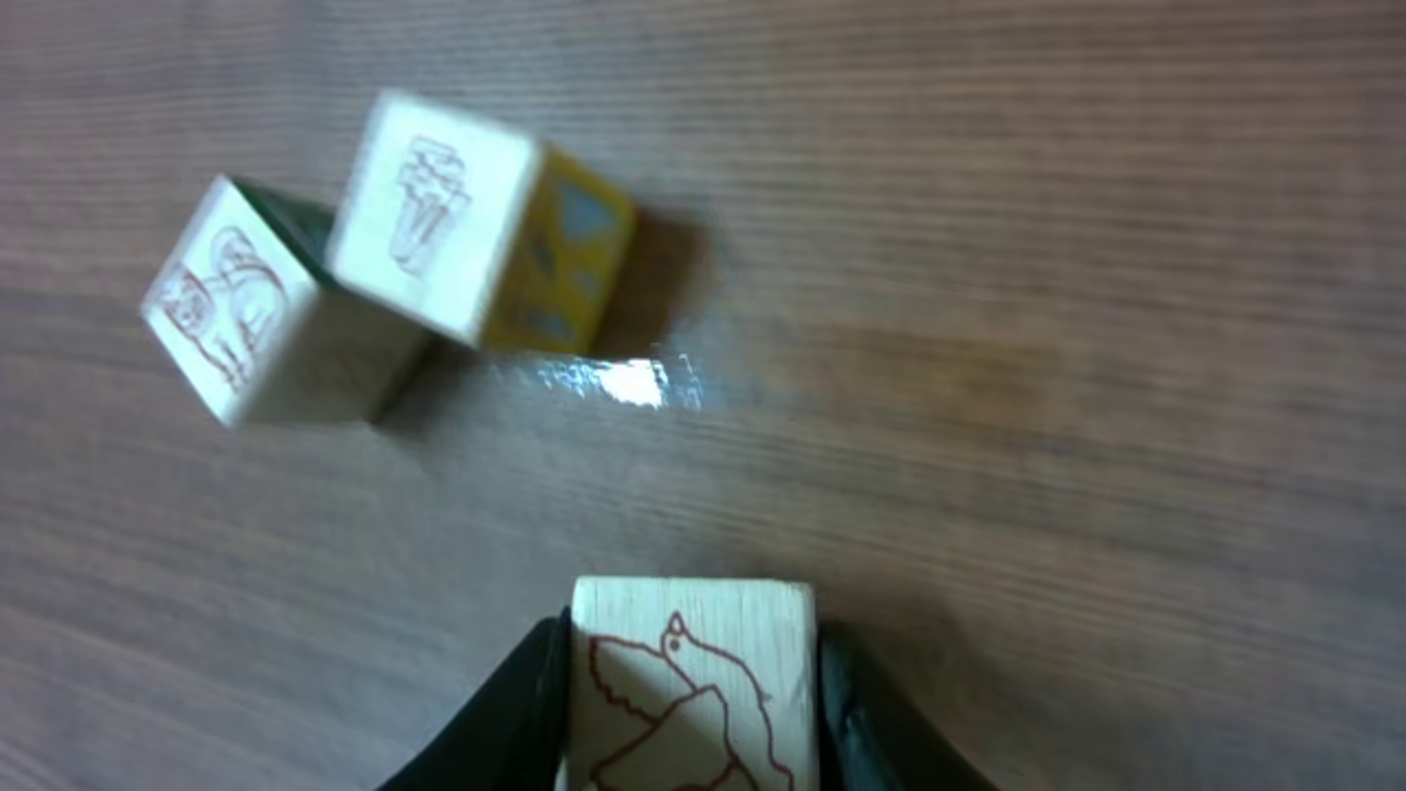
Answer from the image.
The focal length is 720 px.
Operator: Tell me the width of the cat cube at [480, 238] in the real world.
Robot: Approximately 3.0 centimetres
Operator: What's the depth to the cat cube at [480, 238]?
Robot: Approximately 9.8 centimetres
